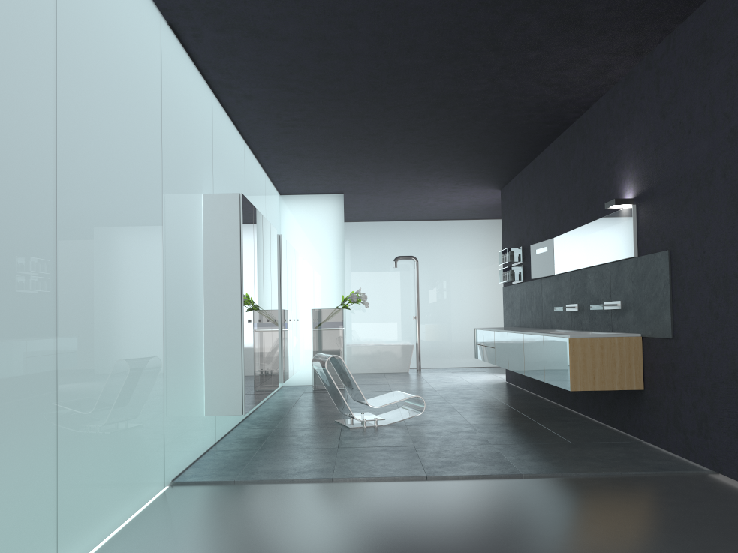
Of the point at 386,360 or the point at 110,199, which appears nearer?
the point at 110,199

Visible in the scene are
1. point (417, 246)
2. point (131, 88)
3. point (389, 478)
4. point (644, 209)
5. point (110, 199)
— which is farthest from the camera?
point (417, 246)

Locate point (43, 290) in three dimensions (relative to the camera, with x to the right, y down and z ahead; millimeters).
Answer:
(-1606, 71, 3277)

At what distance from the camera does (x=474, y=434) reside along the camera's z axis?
7230 mm

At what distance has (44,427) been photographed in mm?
3242

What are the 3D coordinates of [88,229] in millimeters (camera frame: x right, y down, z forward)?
(-1620, -273, 3848)

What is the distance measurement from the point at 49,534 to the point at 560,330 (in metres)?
7.19

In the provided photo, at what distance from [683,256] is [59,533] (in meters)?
5.18

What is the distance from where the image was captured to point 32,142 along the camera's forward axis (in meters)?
3.21

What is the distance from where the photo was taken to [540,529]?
4041 mm

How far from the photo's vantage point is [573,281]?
8738mm

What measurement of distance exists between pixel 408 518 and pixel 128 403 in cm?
200

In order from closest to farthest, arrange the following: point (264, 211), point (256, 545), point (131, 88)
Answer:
point (256, 545) < point (131, 88) < point (264, 211)

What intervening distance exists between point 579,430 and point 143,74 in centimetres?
569

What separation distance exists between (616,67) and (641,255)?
75.8 inches

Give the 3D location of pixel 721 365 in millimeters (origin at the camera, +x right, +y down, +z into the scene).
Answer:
(2761, 702, 5222)

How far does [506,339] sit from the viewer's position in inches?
375

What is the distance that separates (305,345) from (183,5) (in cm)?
849

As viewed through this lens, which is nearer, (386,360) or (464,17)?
(464,17)

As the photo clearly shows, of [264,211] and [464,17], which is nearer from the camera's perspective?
[464,17]

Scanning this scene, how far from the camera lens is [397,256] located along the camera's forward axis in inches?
670

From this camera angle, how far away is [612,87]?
7407mm

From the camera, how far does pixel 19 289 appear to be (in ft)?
9.99
